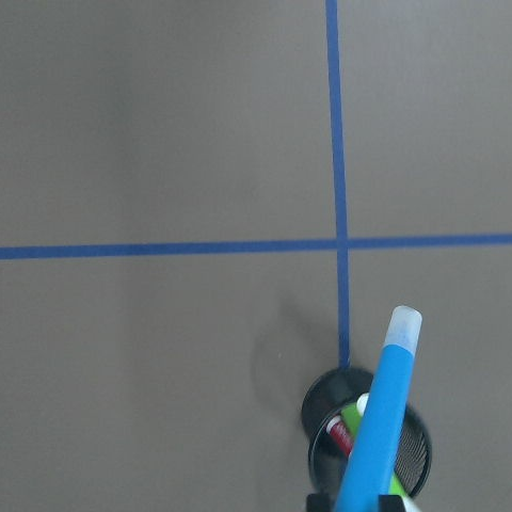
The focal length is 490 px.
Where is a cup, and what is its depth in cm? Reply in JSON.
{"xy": [410, 452], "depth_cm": 37.8}
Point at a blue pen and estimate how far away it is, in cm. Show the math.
Pixel: (382, 427)
Edge pixels: (366, 407), (403, 419)
Size in the image = √((403 - 366)² + (419 - 407)²) = 39 px
Actual size ≈ 1.5 cm
Depth = focal length × actual size / size in the image = 490 × 1.5 / 39 = 18.8 cm
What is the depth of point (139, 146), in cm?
42.6
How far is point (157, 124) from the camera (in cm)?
42.7
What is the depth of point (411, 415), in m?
0.37
